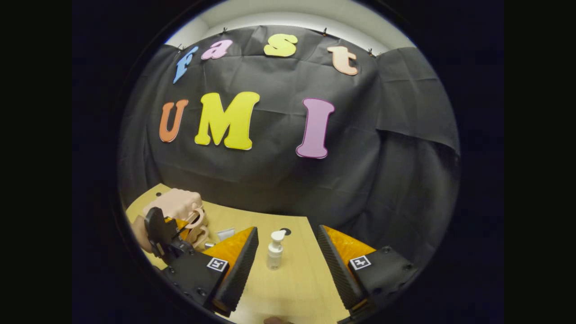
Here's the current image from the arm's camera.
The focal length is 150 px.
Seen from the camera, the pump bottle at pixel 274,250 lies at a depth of 38 centimeters.
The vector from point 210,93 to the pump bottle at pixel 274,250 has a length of 87 centimeters.
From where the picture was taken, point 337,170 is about 77 centimeters away.
